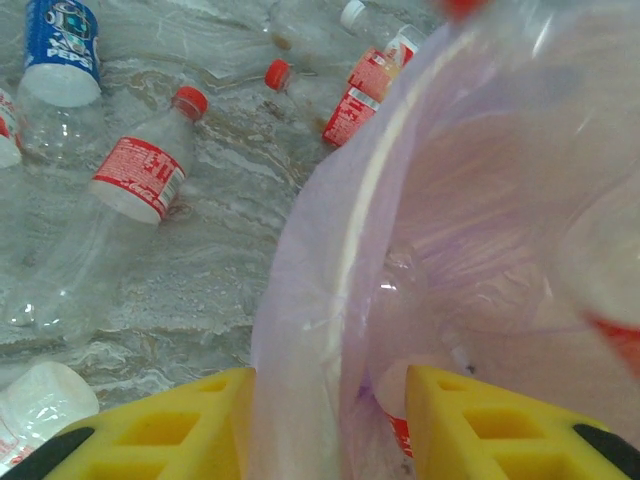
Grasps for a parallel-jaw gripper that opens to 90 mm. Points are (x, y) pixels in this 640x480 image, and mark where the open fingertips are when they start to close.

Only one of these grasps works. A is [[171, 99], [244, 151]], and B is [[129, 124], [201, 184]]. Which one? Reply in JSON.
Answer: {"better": "B", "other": "off_balance"}

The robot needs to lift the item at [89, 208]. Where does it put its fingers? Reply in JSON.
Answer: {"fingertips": [[113, 140], [201, 182]]}

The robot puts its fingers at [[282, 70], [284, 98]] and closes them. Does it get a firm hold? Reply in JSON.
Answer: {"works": true}

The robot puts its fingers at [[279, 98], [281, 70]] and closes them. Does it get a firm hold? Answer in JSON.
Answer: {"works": true}

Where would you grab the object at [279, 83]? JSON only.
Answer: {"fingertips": [[267, 101], [291, 67]]}

